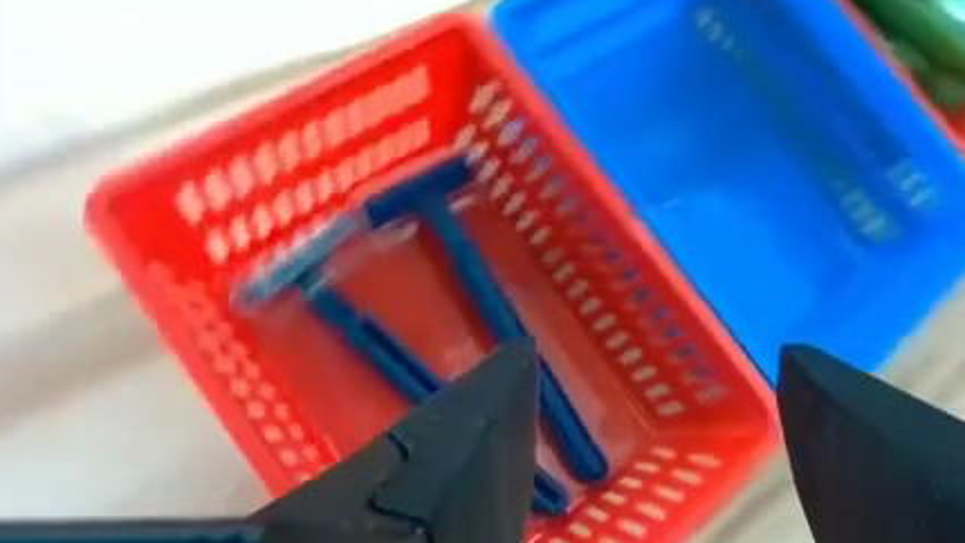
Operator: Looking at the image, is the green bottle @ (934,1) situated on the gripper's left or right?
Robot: Right
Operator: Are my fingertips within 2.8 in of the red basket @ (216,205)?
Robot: No
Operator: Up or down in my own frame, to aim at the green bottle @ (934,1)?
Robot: Up
